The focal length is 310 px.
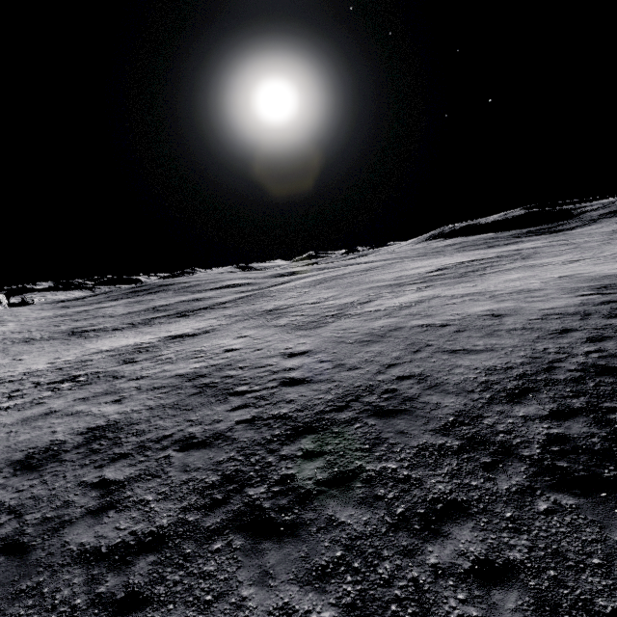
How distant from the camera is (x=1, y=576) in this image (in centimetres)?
624

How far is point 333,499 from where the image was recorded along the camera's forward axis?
20.7ft

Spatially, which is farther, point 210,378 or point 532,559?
point 210,378

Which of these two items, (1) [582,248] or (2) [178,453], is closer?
(2) [178,453]

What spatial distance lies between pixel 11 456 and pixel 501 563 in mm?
14759

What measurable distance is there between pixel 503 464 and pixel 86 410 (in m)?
15.9

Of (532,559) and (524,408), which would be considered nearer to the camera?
(532,559)

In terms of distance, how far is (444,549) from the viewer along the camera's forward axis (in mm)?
4930

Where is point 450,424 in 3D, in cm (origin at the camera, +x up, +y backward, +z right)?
(-283, -752, 347)

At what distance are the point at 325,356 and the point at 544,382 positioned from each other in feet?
25.7

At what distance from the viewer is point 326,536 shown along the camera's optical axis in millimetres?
5613

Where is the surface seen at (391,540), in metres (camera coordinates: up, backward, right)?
(-3.96, -5.27, 1.43)

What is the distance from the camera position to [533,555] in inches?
180

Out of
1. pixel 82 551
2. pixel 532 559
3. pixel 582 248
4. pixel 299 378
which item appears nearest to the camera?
pixel 532 559

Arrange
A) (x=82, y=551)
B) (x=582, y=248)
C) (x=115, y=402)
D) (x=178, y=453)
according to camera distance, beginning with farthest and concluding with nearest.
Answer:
(x=582, y=248) > (x=115, y=402) > (x=178, y=453) > (x=82, y=551)

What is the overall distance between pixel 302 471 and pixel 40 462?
30.1ft

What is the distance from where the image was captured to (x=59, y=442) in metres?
11.1

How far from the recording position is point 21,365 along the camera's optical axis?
2795cm

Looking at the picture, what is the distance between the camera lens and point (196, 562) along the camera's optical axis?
18.7 feet

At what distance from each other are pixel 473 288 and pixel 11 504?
73.3 feet

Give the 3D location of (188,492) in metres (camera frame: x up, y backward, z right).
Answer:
(-4.41, -7.41, -2.88)

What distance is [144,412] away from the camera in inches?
486

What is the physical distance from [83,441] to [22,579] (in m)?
5.41
